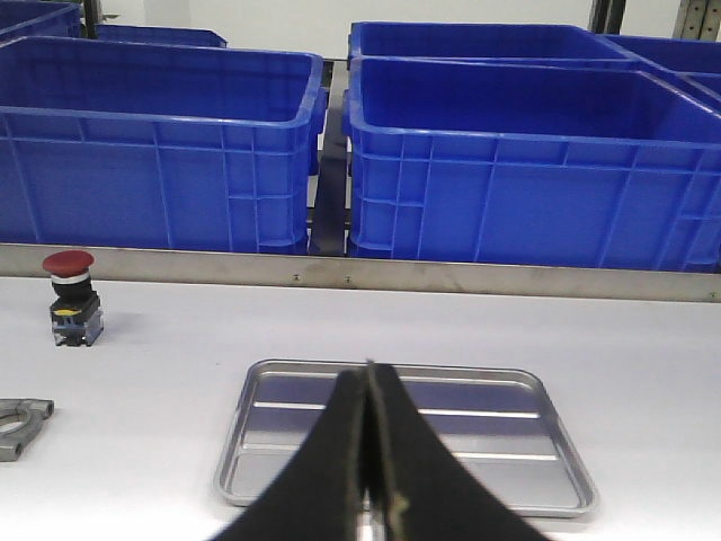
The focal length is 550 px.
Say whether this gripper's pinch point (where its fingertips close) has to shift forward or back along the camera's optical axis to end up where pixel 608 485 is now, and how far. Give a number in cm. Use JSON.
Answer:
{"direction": "forward", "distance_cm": 24.0}

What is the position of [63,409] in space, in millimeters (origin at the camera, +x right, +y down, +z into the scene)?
(-217, 108, 400)

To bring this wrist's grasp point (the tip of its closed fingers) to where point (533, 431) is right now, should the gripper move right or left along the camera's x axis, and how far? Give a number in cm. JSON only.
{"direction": "right", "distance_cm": 11.9}

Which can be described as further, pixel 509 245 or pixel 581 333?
pixel 509 245

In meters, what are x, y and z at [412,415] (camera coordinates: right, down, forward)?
(0.008, 0.026, 0.090)

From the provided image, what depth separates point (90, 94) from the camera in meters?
0.776

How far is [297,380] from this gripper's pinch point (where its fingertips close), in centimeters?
33.4

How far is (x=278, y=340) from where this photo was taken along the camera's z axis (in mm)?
496

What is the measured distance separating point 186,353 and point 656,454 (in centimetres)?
36.8

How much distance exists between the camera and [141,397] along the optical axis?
0.417 meters

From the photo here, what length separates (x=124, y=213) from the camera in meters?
0.571

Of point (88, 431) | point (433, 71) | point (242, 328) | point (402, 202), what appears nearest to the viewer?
point (88, 431)

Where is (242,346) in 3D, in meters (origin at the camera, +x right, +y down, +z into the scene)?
(-0.108, 0.077, 0.486)

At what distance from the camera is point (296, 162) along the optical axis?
1.786ft

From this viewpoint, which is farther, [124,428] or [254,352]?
[254,352]

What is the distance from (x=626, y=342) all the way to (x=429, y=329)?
7.14 inches

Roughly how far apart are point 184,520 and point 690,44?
3.402 ft

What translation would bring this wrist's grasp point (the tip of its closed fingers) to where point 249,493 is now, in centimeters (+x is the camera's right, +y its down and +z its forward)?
(-7.0, 10.9, 21.8)

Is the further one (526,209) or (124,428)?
(526,209)

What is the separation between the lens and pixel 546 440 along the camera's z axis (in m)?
0.385

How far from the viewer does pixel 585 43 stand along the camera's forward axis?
897mm

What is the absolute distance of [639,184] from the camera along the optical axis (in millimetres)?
539

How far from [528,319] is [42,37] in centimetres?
71.1

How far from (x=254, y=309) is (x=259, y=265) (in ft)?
0.195

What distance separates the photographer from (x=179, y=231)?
58.0 cm

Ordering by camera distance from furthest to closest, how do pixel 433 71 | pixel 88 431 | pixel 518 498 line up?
1. pixel 433 71
2. pixel 88 431
3. pixel 518 498

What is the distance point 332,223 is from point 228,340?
209 millimetres
